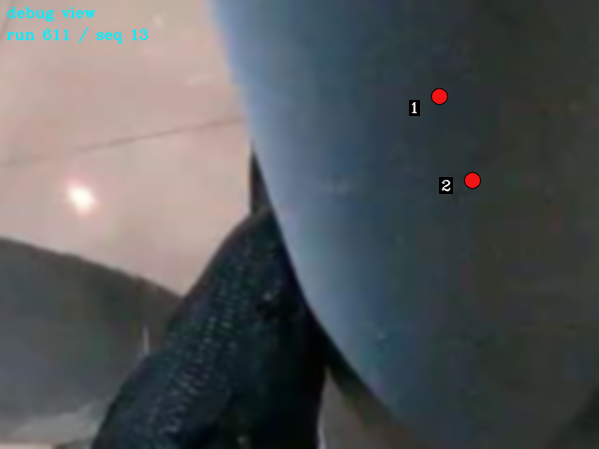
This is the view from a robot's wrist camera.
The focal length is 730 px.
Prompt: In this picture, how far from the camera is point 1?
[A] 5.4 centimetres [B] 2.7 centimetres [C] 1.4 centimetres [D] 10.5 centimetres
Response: A

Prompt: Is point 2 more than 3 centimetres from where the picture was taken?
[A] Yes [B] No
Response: A

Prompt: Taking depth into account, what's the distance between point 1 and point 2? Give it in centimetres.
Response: 0.9 centimetres

